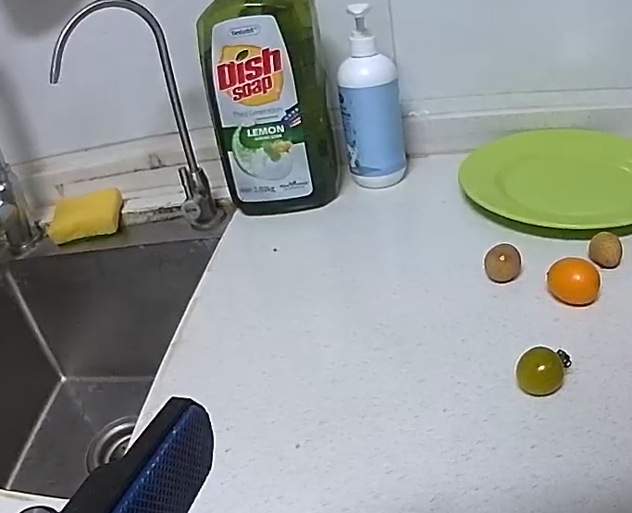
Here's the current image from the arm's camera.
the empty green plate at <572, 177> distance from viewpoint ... 0.52 m
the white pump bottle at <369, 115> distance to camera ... 0.54 m
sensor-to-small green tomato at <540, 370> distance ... 0.30 m
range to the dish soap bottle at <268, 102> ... 0.51 m
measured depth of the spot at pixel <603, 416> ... 0.28 m
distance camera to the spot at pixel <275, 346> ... 0.40 m
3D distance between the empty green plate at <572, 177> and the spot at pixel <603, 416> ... 0.31 m
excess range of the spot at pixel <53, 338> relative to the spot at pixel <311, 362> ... 0.34 m
